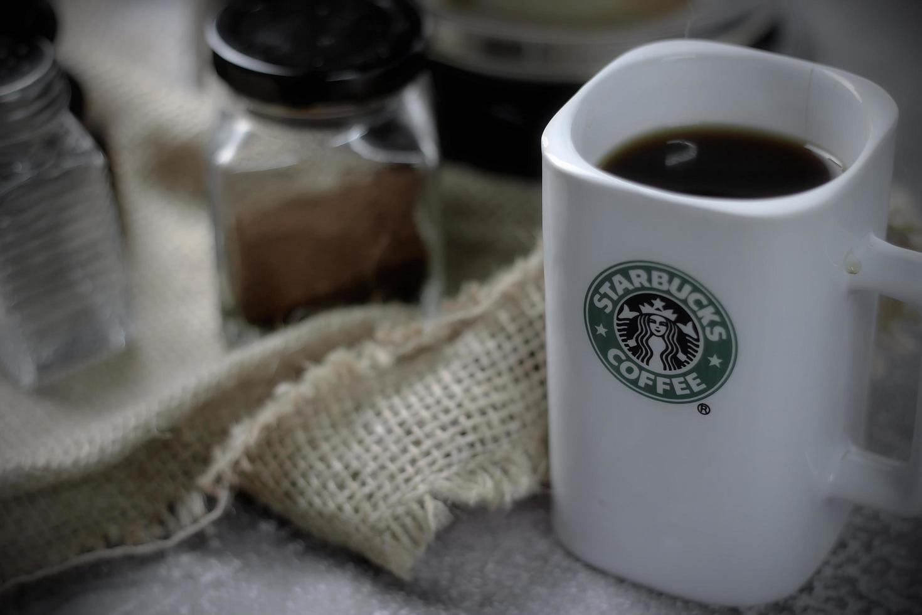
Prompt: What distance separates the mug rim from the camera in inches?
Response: approximately 14.7 inches

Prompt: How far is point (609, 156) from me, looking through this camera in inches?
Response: approximately 16.9 inches

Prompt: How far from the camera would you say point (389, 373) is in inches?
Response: approximately 19.5 inches

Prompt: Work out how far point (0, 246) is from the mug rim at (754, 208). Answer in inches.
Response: approximately 10.0 inches

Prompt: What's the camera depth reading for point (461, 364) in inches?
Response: approximately 19.3 inches

